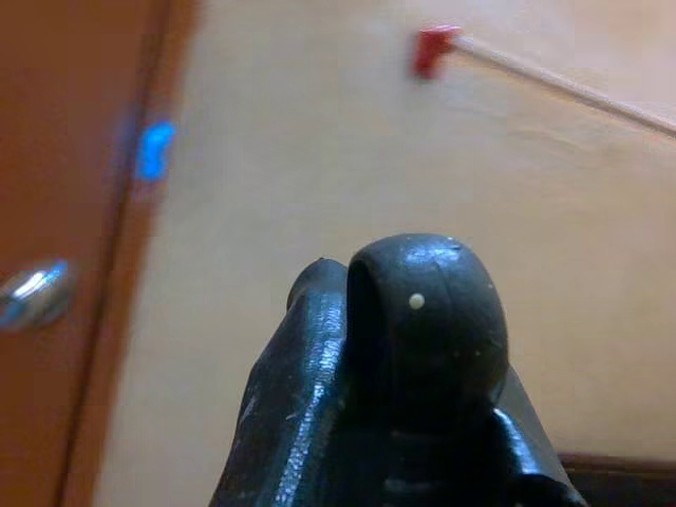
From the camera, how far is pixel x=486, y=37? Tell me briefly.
Maybe 55.5 cm.
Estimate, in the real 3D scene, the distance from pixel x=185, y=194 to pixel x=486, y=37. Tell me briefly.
Looks like 43.1 cm.
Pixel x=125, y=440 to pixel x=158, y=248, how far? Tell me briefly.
About 22.8 cm.
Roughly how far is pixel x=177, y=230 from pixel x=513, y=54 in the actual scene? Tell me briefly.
48.5 cm
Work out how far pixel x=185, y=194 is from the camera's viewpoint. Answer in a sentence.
I'd estimate 47.5 cm.
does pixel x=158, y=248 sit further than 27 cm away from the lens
Yes.
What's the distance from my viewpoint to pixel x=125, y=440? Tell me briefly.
Roughly 49.2 cm from the viewpoint.
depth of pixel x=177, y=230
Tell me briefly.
Maybe 48.0 cm.
